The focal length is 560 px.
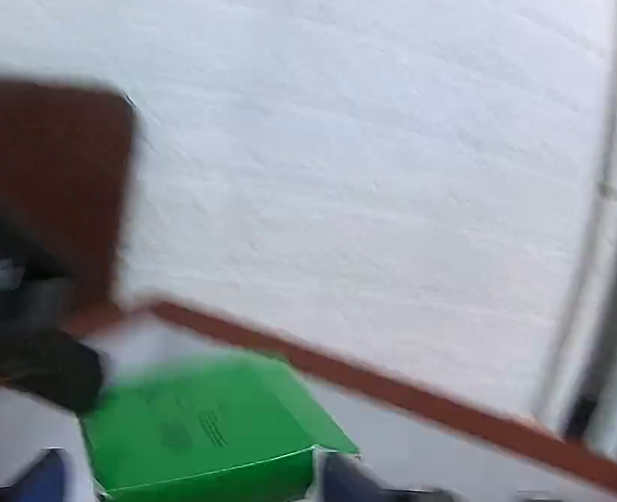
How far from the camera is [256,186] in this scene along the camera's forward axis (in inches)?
17.73

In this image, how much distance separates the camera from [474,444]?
241 millimetres

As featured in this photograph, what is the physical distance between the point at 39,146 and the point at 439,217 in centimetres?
34.2

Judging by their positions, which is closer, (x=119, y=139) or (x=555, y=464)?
(x=555, y=464)

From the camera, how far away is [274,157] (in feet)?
1.477

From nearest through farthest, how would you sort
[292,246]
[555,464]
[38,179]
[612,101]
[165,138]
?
1. [555,464]
2. [38,179]
3. [165,138]
4. [292,246]
5. [612,101]

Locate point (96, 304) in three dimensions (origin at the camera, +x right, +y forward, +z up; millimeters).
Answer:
(-161, 405, -39)

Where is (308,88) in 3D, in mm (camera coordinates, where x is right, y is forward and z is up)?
(3, 447, 132)

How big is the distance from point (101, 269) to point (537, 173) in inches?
16.30

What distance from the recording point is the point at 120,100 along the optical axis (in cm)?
39.2

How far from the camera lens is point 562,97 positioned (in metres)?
0.519

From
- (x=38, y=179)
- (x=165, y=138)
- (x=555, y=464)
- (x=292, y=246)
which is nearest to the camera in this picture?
(x=555, y=464)

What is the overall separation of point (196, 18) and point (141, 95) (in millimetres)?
76

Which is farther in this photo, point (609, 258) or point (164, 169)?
point (609, 258)

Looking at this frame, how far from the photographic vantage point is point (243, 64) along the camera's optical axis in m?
0.429

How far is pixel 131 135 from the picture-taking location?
398 millimetres

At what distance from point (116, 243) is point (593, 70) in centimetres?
50.6

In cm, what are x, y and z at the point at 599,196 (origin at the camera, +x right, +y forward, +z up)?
(31.6, 54.7, 6.6)

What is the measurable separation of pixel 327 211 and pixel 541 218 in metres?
0.231

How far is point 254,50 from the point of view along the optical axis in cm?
42.9

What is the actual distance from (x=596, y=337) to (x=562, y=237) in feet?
0.428

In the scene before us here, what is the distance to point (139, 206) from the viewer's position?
0.426 metres

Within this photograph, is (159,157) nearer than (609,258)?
Yes
